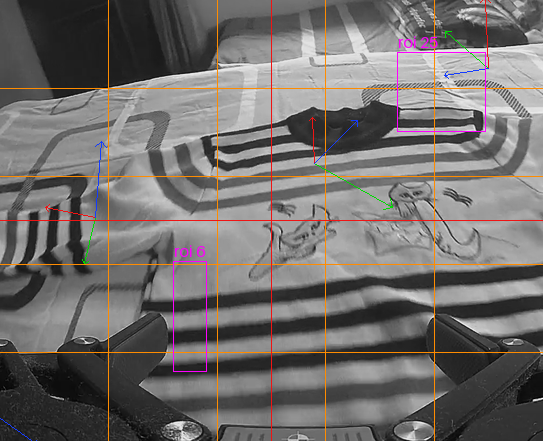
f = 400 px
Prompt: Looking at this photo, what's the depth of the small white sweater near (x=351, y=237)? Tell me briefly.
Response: 15.3 inches from the camera.

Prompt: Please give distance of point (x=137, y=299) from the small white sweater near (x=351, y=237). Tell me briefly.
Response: It's about 8.9 inches.

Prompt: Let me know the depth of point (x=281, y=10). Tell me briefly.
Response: 76.1 inches.

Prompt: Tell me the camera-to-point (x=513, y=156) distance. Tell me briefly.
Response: Maybe 16.8 inches.

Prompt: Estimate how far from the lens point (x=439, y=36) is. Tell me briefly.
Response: Estimated at 50.6 inches.

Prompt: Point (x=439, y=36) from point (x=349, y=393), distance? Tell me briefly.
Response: Estimated: 56.1 inches.

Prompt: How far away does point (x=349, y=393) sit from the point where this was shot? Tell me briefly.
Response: It's 10.9 inches away.

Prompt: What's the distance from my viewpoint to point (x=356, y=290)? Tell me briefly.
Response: It's about 13.4 inches away.

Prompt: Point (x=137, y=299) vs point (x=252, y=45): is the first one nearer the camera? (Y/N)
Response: Y

